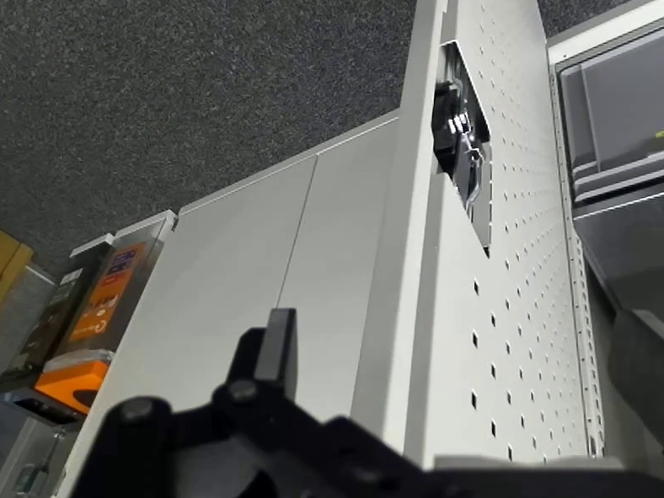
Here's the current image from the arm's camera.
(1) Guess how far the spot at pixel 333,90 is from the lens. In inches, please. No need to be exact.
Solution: Around 63 inches
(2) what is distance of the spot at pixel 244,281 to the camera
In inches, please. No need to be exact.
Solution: Around 61 inches
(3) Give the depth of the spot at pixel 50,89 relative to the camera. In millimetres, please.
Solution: Around 1796 millimetres
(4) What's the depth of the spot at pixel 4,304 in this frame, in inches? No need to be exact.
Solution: Around 96 inches
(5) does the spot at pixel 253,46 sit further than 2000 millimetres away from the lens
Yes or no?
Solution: No
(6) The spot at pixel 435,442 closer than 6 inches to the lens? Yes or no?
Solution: No
